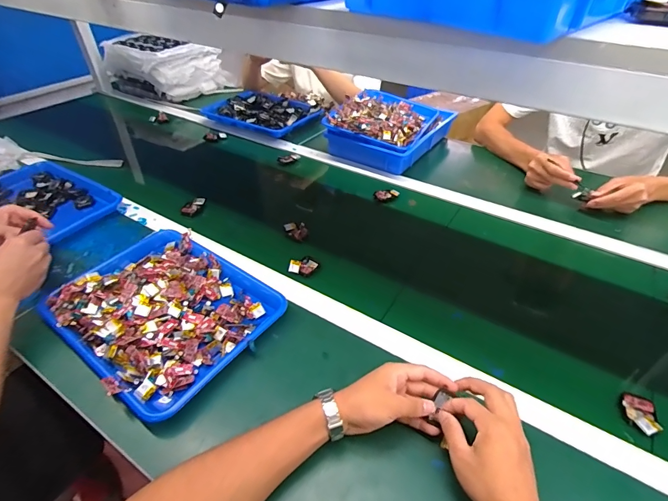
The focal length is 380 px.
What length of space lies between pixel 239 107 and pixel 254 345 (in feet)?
2.81

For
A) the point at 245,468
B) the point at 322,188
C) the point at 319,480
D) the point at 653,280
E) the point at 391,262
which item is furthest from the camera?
the point at 322,188

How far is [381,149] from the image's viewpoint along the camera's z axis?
36.42 inches

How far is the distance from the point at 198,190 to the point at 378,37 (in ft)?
4.93

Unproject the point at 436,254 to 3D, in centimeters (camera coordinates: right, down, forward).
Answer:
(36.1, 1.4, 133.1)

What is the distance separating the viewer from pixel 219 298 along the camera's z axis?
62.2cm

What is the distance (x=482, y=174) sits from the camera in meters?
0.98

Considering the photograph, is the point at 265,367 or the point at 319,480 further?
the point at 265,367

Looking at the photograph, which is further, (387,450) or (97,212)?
(97,212)

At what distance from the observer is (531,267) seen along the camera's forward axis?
1.16 m

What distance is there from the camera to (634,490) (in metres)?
0.41

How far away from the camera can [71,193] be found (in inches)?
33.85

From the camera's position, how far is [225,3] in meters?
0.34

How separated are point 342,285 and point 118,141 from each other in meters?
1.28

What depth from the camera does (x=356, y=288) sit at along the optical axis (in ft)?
2.11

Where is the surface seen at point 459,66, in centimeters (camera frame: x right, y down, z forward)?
(10.7, -15.6, 32.0)

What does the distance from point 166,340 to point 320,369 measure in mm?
223

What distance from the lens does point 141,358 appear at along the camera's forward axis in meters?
0.51

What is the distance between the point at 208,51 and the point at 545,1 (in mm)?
1334

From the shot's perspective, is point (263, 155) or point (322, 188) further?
point (322, 188)

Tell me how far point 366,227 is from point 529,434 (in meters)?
0.89

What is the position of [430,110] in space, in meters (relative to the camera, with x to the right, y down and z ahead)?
(0.280, -0.408, 1.097)

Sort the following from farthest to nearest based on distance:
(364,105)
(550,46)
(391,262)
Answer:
(391,262) → (364,105) → (550,46)
